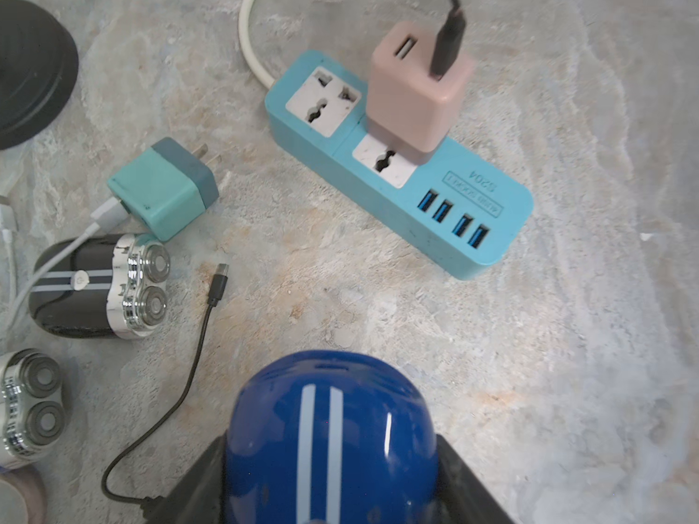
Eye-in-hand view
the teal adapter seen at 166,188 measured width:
4.5 cm
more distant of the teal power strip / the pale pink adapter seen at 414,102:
the teal power strip
